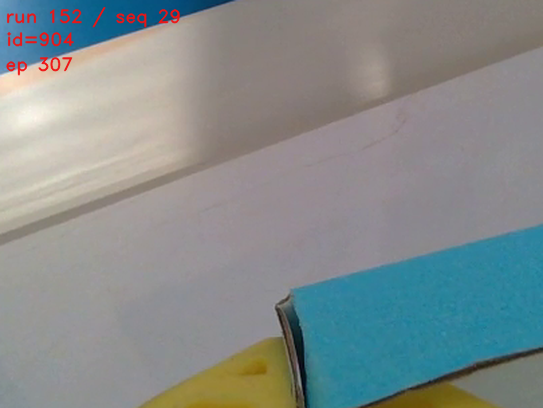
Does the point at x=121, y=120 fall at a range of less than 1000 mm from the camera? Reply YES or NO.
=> YES.
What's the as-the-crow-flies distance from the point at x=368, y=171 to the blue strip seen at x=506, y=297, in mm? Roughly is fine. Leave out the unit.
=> 327
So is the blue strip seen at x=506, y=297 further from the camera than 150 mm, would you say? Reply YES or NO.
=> NO.
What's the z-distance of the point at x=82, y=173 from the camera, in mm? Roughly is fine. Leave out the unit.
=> 482
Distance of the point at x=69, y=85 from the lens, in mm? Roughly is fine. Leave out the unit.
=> 444
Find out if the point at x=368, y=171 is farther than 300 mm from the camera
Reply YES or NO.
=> YES.
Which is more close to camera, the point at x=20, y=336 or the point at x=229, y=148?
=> point at x=20, y=336
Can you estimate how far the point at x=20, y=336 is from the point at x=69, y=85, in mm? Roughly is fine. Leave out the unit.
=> 207
